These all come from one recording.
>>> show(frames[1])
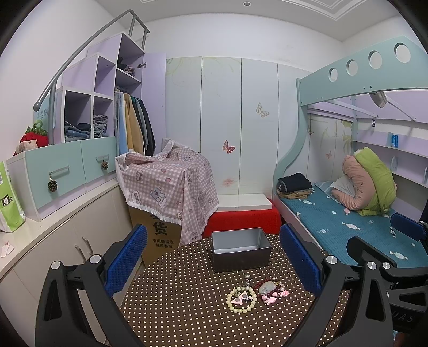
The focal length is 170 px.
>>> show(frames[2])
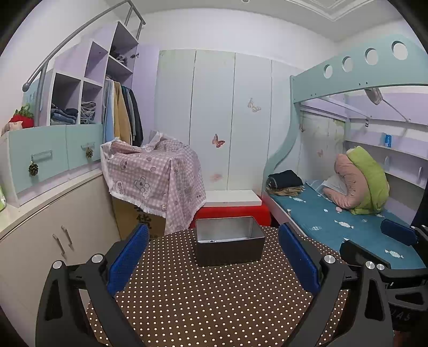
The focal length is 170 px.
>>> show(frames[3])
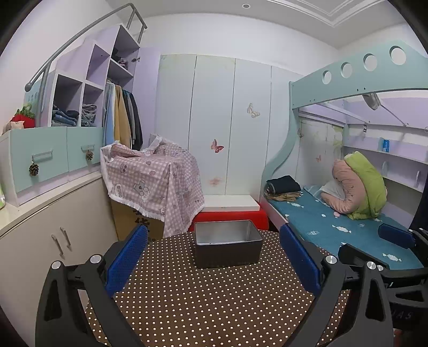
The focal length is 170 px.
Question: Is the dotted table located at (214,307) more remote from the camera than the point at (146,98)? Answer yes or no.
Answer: No.

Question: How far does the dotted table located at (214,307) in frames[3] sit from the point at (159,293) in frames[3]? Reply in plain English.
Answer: My estimate is 10.3cm.

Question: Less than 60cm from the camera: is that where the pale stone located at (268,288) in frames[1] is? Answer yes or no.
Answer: Yes.

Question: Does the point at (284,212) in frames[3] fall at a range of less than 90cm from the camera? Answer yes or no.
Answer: No.

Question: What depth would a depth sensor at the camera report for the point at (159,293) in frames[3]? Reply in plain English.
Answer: Around 23.8cm.

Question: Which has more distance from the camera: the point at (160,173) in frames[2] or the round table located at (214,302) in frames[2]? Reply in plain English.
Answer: The point at (160,173) in frames[2], it's more distant.

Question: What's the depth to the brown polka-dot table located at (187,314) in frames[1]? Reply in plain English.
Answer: Close to 24.4cm.

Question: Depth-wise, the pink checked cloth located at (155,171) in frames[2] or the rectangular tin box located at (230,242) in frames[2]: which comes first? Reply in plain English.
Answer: The rectangular tin box is nearer the lens.

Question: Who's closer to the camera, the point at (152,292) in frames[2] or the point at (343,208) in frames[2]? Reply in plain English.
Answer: The point at (152,292) in frames[2] is the nearer one.

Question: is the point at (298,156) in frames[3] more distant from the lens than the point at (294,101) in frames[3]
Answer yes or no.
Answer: Yes.

